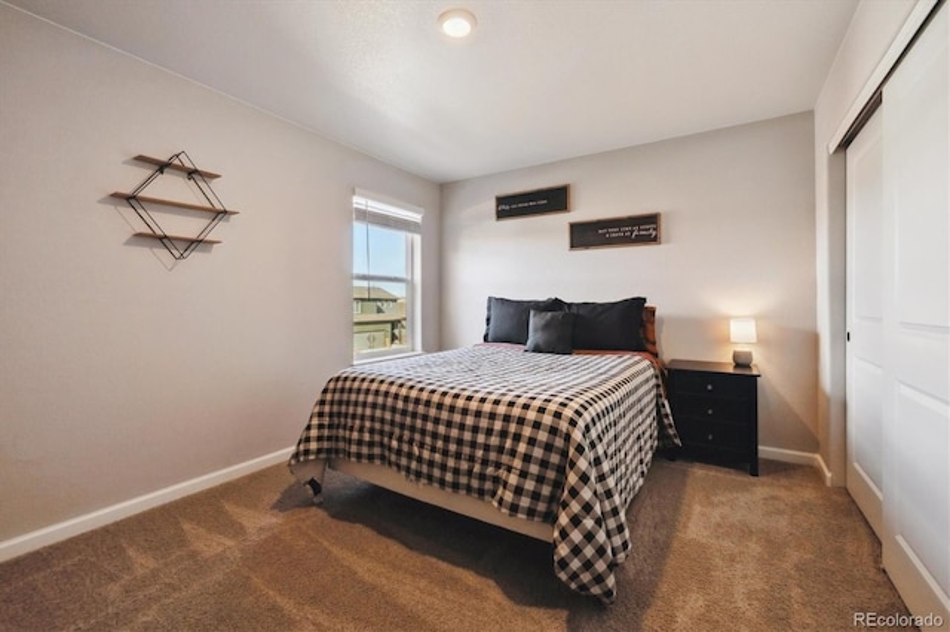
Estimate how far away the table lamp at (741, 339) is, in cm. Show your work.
Edges: (743, 317), (743, 368)
Physical size: about 34.3 cm
Size in pixels = 368 - 317 = 51 px
Focal length: about 400 px
Depth = focal length * physical size / size in pixels = 400 * 34.3 / 51 = 269.0 cm
